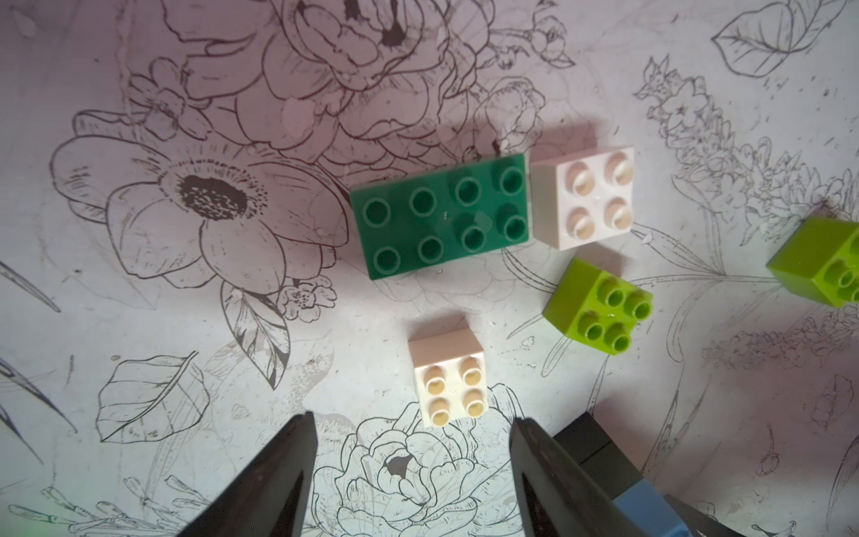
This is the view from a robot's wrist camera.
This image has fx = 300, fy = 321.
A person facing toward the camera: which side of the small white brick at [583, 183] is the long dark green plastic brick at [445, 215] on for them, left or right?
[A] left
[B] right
[B]
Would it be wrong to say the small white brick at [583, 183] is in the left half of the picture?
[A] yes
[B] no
[A]
